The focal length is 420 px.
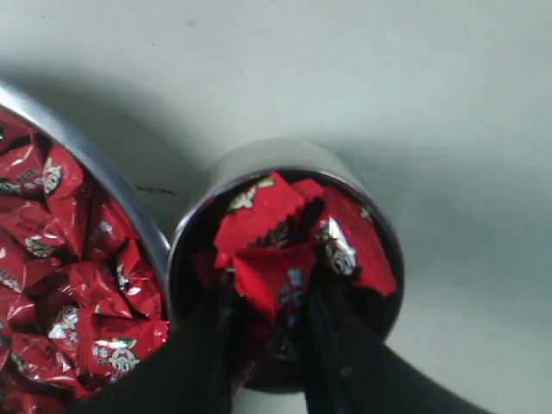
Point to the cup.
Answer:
(260,157)

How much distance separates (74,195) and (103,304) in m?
0.050

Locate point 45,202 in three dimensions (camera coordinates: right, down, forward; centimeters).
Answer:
(-9.5, 0.5, 17.8)

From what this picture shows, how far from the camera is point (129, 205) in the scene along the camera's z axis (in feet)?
0.509

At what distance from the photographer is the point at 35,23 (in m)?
0.179

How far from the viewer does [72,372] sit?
18.5 cm

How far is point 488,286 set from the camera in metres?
0.206

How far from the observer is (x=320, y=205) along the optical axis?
110 mm

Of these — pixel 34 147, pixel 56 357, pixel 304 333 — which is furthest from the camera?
pixel 56 357

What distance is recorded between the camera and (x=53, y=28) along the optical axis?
179 millimetres

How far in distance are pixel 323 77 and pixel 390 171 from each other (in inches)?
2.05

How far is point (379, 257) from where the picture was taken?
0.108 metres

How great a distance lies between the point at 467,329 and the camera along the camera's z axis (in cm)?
20.9

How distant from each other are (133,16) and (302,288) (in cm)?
14.0

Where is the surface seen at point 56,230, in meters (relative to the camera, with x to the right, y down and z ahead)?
(-0.087, 0.017, 0.172)

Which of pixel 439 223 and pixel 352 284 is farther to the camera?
pixel 439 223

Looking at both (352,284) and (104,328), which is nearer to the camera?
(352,284)

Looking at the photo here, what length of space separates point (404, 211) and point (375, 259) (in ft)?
0.321
